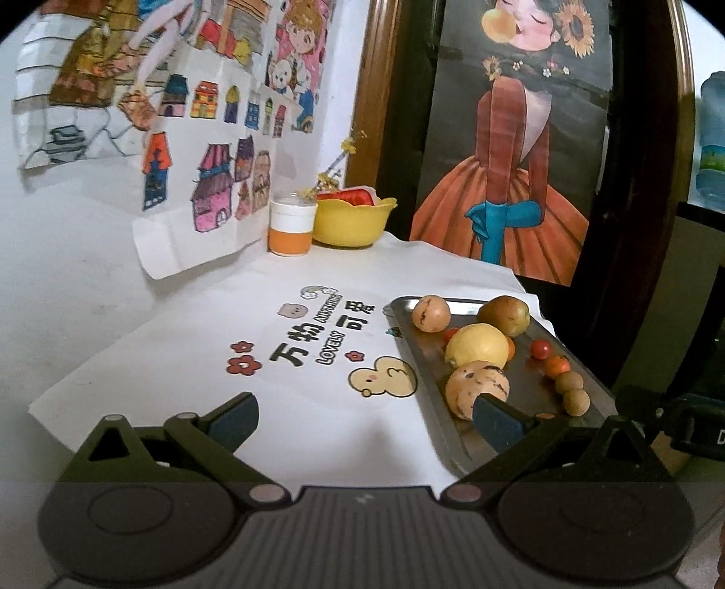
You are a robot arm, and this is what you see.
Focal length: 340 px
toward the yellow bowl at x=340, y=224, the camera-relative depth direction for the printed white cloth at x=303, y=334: farther
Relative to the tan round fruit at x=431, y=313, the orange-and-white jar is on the left in the image.
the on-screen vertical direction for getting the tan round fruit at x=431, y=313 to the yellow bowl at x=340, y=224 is up
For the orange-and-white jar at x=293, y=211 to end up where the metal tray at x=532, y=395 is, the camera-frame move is 29 cm to the right, 26 cm down and 25 cm back.
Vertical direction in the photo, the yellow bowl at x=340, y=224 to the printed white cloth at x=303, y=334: down.
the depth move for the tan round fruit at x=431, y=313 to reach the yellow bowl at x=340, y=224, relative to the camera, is farther
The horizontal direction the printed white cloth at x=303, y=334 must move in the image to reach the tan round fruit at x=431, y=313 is right.
